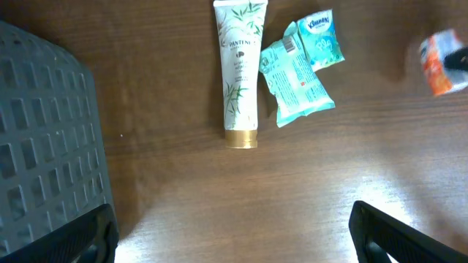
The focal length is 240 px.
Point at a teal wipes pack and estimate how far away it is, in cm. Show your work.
Pixel: (296, 88)
Endpoints: (279, 41), (306, 115)
Span in the image = √((306 - 279)² + (115 - 41)²) = 79 px
Real span ≈ 11.0 cm
Depth = focal length × real span / span in the image = 240 × 11.0 / 79 = 33.4 cm
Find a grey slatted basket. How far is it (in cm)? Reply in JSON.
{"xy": [54, 177], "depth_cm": 24.2}
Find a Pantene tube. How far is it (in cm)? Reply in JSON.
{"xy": [239, 13], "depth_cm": 32.9}
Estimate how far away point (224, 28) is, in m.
0.332
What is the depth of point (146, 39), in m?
0.355
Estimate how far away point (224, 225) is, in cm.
40.1
